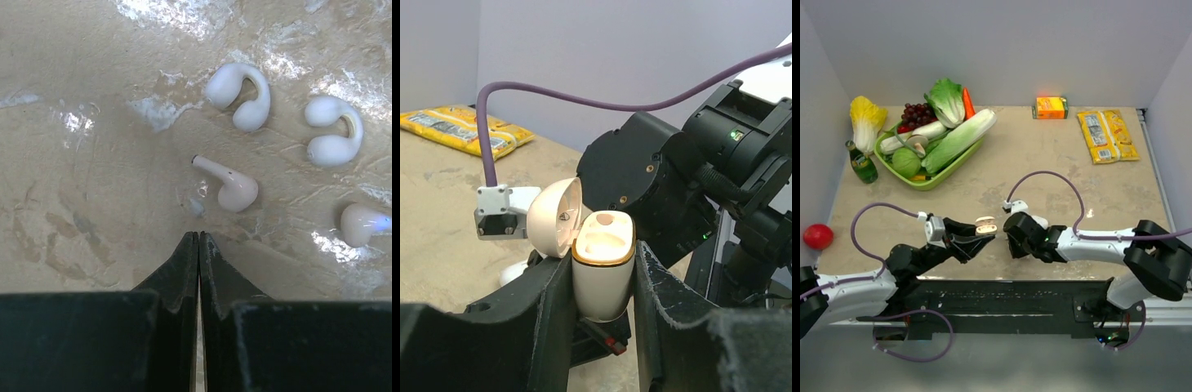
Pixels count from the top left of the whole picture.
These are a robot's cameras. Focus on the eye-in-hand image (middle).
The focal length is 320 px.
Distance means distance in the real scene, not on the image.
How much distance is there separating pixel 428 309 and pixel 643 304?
5.8 cm

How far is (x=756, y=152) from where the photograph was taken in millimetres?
204

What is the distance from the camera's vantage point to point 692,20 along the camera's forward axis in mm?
627

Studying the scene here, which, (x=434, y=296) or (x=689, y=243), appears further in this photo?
(x=434, y=296)

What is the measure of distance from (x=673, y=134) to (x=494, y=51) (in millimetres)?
822

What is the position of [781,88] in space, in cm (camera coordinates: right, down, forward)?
(13.5, -7.8, 21.9)

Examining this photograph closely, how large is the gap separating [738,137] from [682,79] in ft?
1.682

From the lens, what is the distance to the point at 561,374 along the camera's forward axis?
9.7cm

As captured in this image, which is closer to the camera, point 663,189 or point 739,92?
point 663,189

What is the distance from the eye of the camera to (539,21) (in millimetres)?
769

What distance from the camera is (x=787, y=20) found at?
21.80 inches

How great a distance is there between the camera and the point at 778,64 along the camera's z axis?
9.21 inches

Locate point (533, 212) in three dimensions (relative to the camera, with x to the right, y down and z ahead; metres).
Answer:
(-0.021, 0.006, 0.108)

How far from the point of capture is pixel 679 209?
198mm

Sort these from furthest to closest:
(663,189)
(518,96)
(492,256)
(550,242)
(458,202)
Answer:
(518,96), (458,202), (492,256), (663,189), (550,242)

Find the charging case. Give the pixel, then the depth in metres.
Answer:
(600,273), 0.103 metres

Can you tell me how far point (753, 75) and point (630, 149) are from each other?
135mm

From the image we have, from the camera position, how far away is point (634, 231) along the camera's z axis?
124 mm
